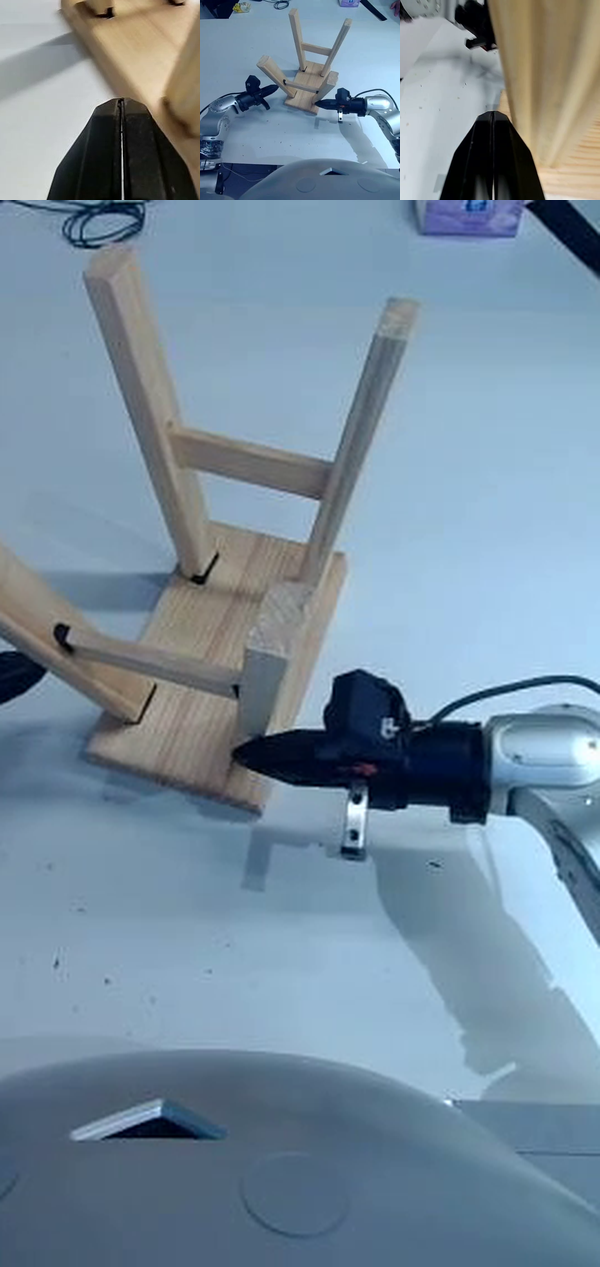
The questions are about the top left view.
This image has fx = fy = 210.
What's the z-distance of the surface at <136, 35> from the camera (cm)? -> 19 cm
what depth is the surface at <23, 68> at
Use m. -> 0.18 m
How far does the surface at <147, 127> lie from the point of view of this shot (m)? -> 0.07 m
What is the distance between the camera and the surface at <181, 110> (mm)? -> 128 mm
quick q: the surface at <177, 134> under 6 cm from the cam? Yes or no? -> no
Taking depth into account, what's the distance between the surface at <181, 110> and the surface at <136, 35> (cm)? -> 9 cm
